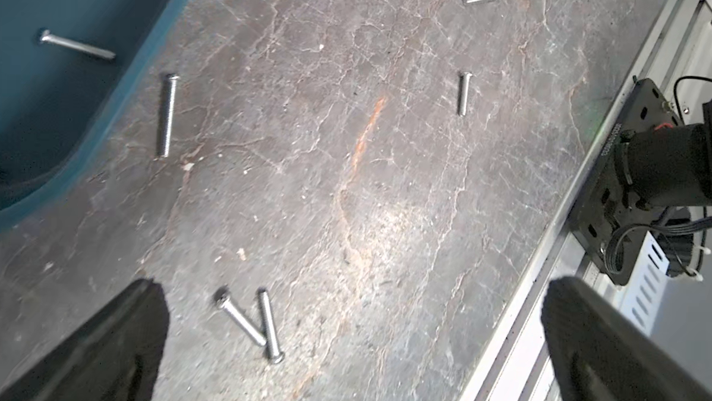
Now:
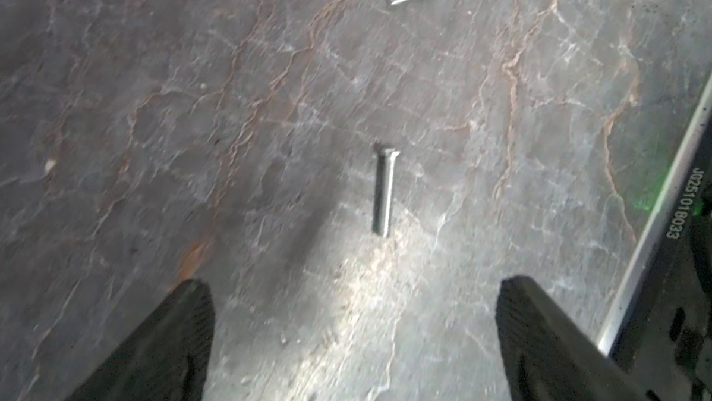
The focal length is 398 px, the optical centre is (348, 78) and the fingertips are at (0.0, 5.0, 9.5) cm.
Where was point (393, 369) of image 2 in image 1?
[466, 181]
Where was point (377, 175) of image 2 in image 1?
[459, 86]
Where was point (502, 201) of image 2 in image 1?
[517, 115]
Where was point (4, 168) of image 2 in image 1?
[304, 43]
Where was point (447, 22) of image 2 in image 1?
[491, 18]
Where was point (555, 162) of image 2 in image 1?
[543, 102]
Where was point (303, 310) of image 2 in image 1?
[426, 142]
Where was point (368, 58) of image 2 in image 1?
[454, 28]
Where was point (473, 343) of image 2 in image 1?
[503, 181]
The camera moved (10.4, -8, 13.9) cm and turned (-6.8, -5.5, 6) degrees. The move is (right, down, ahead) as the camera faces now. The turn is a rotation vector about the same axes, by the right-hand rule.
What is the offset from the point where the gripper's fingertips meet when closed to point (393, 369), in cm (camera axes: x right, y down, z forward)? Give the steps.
Same point in image 1: (466, 181)
Lens distortion: small
Corrected for the turn = (466, 181) rotated by (6.8, 5.5, -6) degrees = (514, 120)
Shift in y = 120 - 369 = -249 px
Pixels from centre = 120 - 78 = 42 px
Depth = (focal length · move down - pixels from centre · move ahead) / shift = (398 · (-8) - 42 · 13.9) / (-249) = (-3184 - 583.8) / (-249) = -3767.8 / (-249) = 15.1 cm
Right of the camera ≈ 1.7 cm
Down from the camera ≈ 10.3 cm
From the fingertips = (right, down, depth) - fingertips = (1.7, 10.3, 15.1) - (0.0, 5.0, 9.5) = (1.7, 5.3, 5.6) cm
Is that point where the fingertips would close? no
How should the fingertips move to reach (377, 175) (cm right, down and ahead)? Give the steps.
Same point in image 1: (459, 86)
Lens distortion: small
Corrected for the turn = (459, 86) rotated by (6.8, 5.5, -6) degrees = (500, 24)
Shift in y = 24 - 175 = -151 px
Pixels from centre = 24 - 78 = -54 px
Depth = (focal length · move down - pixels from centre · move ahead) / shift = (398 · (-8) - (-54) · 13.9) / (-151) = (-3184 - (-750.6)) / (-151) = -2433.4 / (-151) = 16.1 cm
Right of the camera ≈ 1.2 cm
Down from the camera ≈ 3.7 cm
From the fingertips = (right, down, depth) - fingertips = (1.2, 3.7, 16.1) - (0.0, 5.0, 9.5) = (1.2, -1.3, 6.6) cm
Is that point where the fingertips would close? no
